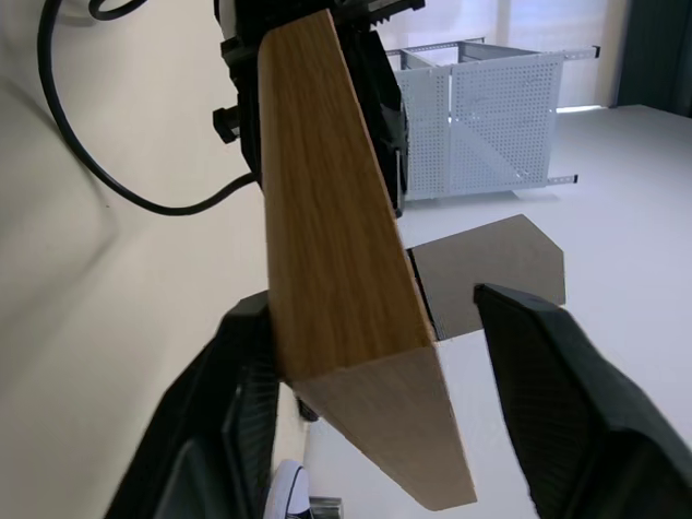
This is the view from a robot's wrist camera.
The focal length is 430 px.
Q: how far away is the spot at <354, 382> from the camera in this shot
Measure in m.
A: 0.075
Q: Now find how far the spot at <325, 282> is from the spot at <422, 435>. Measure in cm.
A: 5.6
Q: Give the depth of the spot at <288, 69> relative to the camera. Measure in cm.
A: 10.7
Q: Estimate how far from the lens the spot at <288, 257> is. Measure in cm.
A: 8.2
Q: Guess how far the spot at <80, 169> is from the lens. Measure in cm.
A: 23.0
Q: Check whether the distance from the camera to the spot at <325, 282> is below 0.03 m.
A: No
